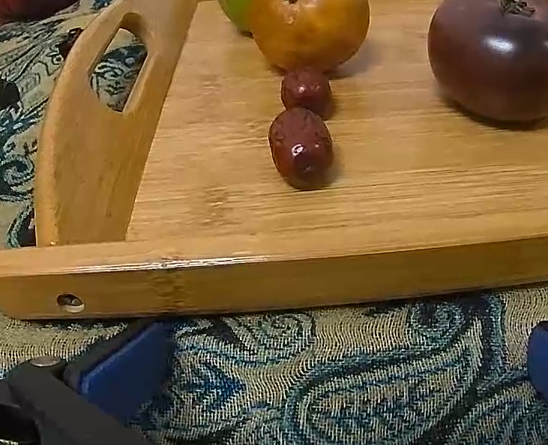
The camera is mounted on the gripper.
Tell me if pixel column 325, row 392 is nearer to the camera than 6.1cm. no
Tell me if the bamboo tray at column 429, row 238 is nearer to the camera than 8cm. no
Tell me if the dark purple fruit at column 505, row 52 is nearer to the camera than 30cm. yes
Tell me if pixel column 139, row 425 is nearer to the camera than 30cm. yes
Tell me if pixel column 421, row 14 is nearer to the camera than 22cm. no
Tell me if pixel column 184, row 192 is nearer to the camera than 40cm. yes
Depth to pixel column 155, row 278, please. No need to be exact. roughly 15cm
